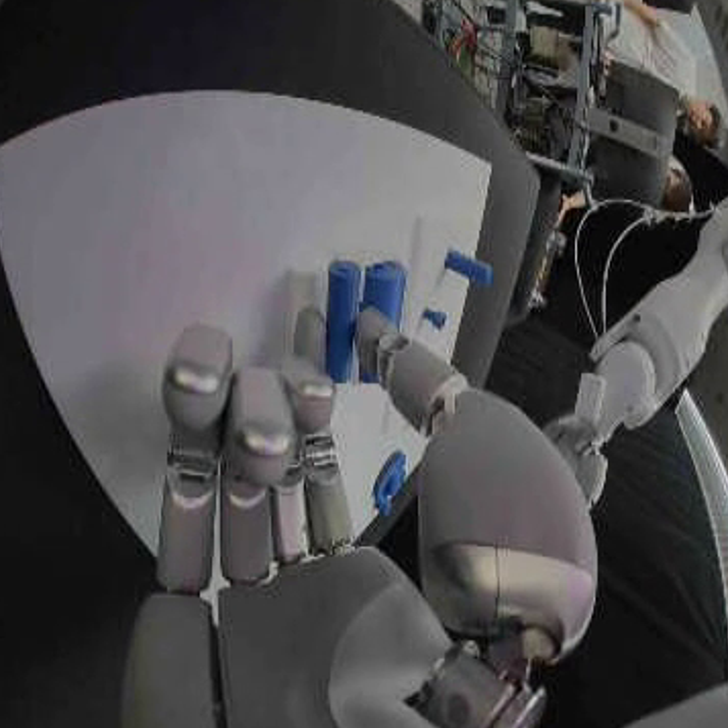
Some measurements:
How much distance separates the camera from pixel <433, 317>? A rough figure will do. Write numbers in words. Twenty-four centimetres
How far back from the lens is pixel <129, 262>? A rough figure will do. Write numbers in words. Seven centimetres
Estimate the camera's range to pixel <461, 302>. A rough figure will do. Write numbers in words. Thirty-five centimetres
